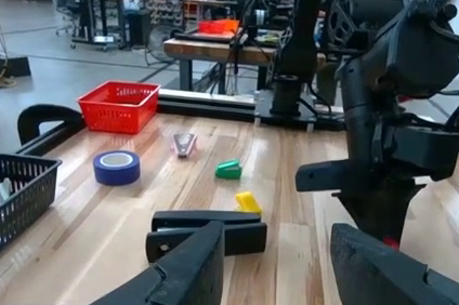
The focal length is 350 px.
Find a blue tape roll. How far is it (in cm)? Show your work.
Position in the image: (116, 163)
Endpoints: (94, 170), (139, 165)
Size in the image = sqrt((139 - 94)**2 + (170 - 165)**2) = 45 px
True size ~ 5.9 cm
Distance = focal length * true size / size in the image = 350 * 5.9 / 45 = 45.9 cm
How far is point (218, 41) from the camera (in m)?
1.754
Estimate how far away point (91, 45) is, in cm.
511.3
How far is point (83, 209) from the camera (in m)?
0.420
